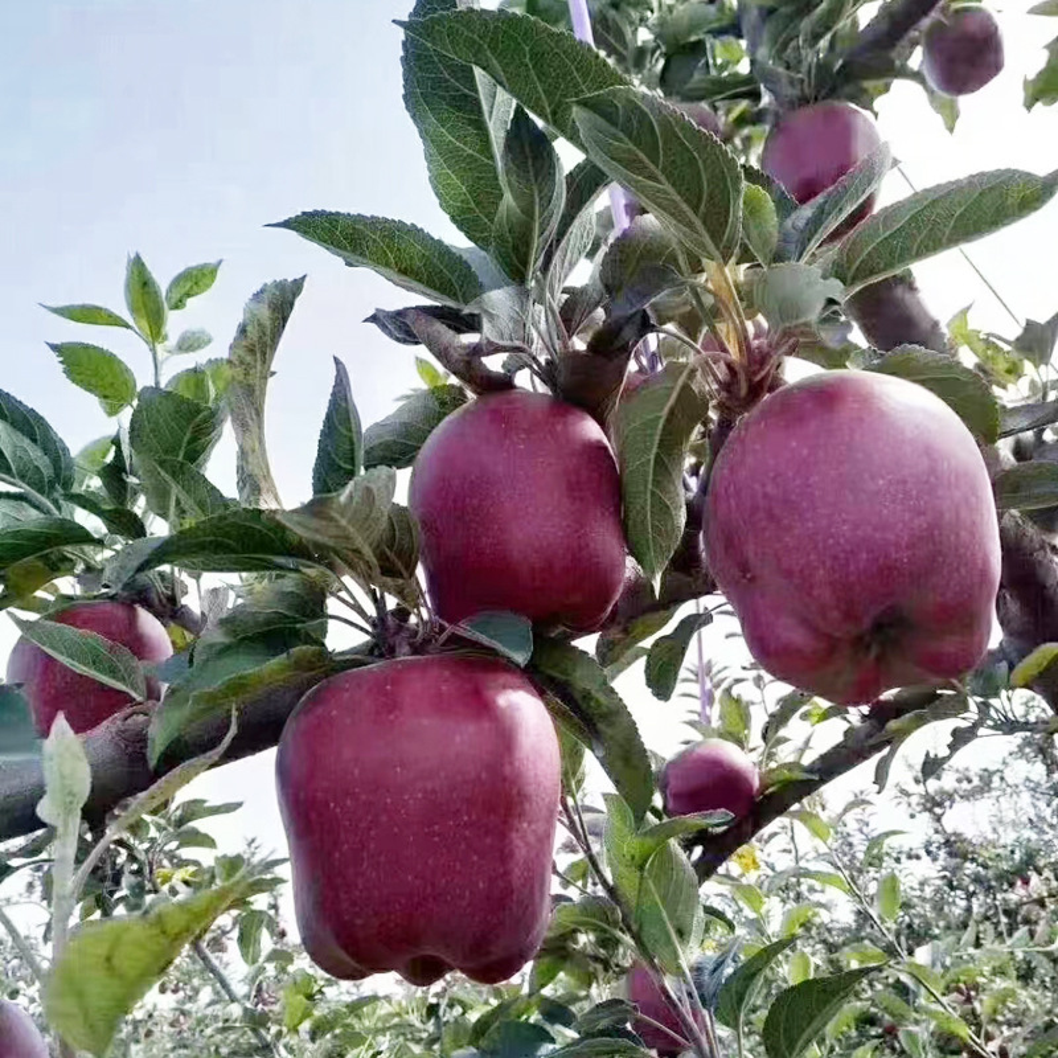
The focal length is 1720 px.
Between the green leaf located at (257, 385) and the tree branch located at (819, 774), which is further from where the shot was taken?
The more distant is the tree branch.
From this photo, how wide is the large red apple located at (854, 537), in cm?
About 8.4 cm.
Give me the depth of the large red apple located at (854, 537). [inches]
Depth: 17.2 in.
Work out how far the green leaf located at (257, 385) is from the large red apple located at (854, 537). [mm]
approx 179 mm
